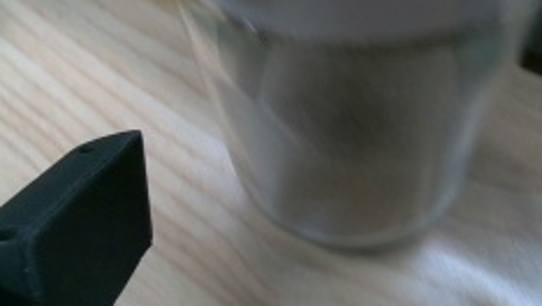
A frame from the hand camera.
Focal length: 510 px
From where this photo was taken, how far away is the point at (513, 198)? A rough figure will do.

approx. 12 centimetres

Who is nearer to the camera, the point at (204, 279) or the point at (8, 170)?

the point at (204, 279)

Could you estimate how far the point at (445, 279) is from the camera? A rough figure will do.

approx. 12 centimetres

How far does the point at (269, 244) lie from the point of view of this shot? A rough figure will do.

approx. 12 centimetres

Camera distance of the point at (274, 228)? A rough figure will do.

approx. 13 centimetres

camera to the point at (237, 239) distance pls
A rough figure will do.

approx. 13 centimetres

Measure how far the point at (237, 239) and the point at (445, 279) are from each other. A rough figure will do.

approx. 5 centimetres

